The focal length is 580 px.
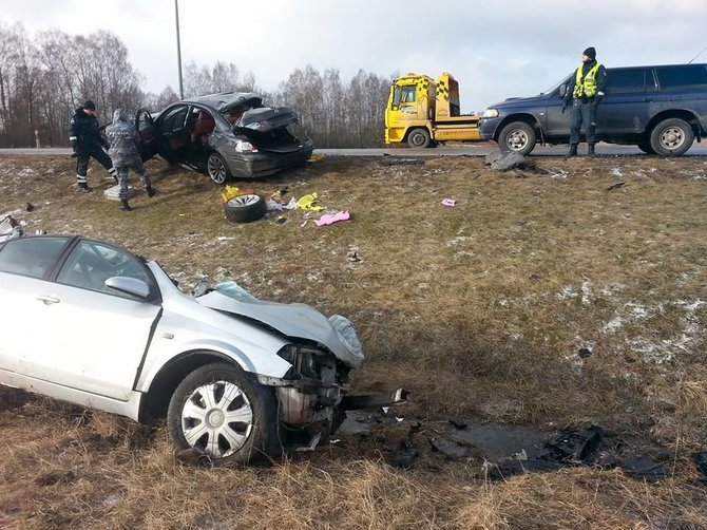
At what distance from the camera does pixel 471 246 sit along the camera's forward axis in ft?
27.5

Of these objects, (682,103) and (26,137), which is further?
(26,137)

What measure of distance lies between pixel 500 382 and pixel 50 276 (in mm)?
4240

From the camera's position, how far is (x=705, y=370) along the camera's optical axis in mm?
5586

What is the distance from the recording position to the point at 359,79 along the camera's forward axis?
64.1 metres

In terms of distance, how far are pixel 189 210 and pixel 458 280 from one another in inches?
225

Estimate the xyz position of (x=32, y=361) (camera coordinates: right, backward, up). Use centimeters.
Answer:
(-230, -419, -69)

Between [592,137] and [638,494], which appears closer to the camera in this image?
[638,494]

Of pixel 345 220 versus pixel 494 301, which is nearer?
pixel 494 301

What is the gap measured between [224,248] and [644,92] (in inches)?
345

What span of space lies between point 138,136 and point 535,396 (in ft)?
30.6

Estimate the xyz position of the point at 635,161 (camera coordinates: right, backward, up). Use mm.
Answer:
(5376, -11141, 1980)

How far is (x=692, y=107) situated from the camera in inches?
446

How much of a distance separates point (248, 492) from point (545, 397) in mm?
3370

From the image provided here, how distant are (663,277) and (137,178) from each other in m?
10.6

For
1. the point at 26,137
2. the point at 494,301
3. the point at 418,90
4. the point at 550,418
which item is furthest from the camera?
the point at 26,137

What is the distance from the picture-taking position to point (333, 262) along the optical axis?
8.45 meters

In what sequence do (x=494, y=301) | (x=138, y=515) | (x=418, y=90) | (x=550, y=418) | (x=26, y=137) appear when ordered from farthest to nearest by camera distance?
(x=26, y=137) → (x=418, y=90) → (x=494, y=301) → (x=550, y=418) → (x=138, y=515)

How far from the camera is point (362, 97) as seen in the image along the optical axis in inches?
2438

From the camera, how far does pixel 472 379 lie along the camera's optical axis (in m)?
6.01

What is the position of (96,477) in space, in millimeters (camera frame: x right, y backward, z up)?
(-1614, -3674, -1335)

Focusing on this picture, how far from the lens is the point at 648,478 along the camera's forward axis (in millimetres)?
4133

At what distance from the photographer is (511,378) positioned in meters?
5.98
